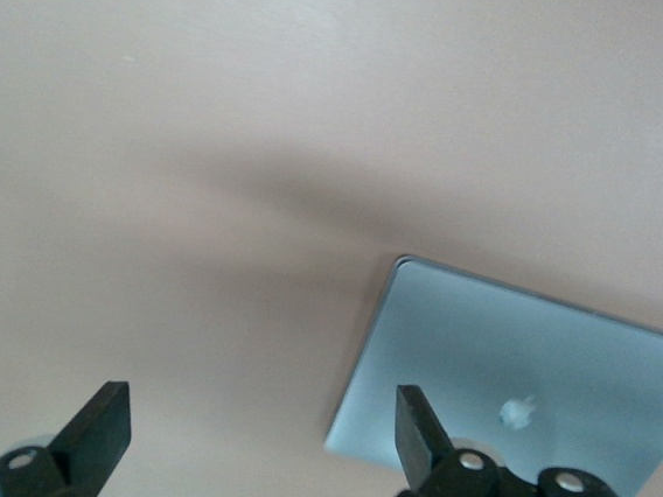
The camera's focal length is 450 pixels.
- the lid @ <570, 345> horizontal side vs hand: Right.
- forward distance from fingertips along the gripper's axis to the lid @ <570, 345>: 225 mm.
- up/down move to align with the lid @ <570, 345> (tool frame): 66 mm down.
